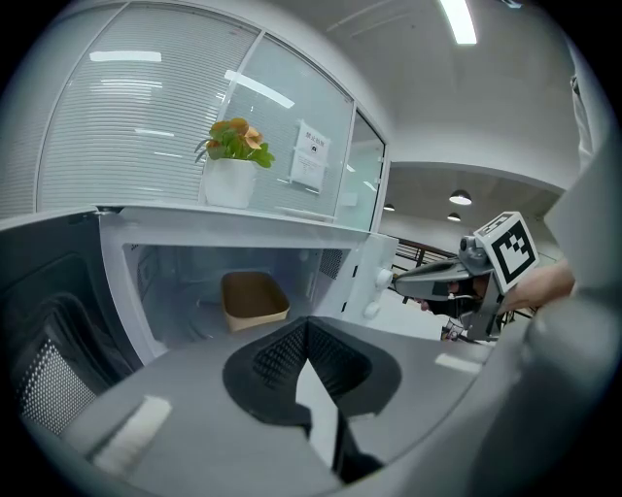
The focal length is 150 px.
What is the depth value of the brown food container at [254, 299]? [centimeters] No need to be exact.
Around 31 cm.
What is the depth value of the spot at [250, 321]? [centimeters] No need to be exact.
Around 20 cm.
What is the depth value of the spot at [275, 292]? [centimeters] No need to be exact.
Around 30 cm.
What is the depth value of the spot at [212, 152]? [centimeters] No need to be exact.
Around 15 cm.
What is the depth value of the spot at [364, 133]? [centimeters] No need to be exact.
Around 146 cm.
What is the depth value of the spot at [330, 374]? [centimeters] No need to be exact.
Around 7 cm.
